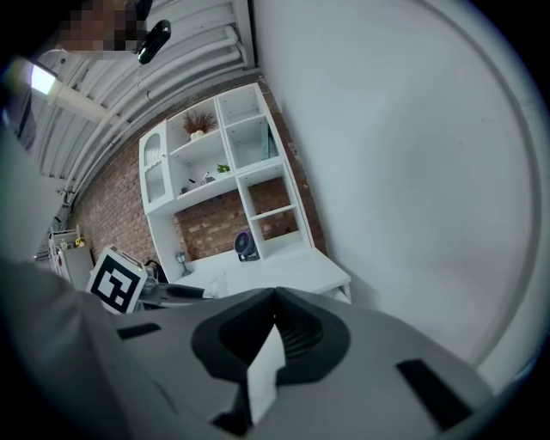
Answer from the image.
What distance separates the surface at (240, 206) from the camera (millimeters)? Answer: Close to 991 mm.
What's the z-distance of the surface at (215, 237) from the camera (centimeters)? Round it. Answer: Maybe 100 cm.
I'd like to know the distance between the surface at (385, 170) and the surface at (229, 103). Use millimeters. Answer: Just about 1074 mm.
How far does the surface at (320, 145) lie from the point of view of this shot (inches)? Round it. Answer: The surface at (320, 145) sits about 23 in away.
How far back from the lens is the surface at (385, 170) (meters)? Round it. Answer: Its depth is about 0.28 m.
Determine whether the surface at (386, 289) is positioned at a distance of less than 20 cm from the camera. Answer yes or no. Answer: no
